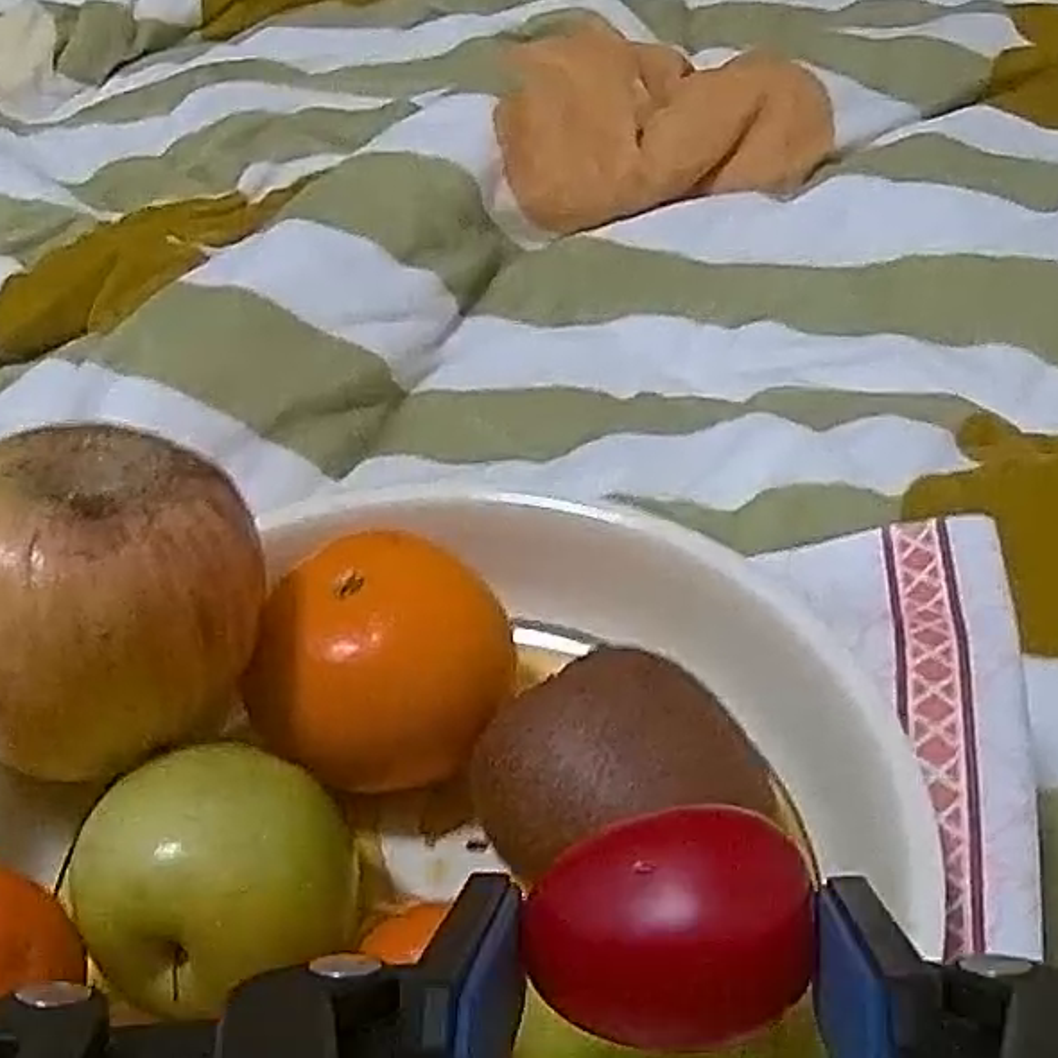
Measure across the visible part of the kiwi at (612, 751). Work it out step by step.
Actual size ≈ 5.4 cm
Endpoints: (470, 789), (734, 720)
Apparent size = √((734 - 470)² + (789 - 720)²) = 273 px
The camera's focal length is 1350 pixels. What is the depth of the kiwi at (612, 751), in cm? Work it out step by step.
Distance = focal length · actual size / apparent size = 1350 · 5.4 / 273 = 26.7 cm
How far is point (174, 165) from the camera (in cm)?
83.6
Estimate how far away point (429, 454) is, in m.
0.650
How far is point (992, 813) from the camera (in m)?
0.286
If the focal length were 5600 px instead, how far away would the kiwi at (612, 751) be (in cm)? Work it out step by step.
Distance = focal length · actual size / apparent size = 5600 · 5.4 / 273 = 110.8 cm
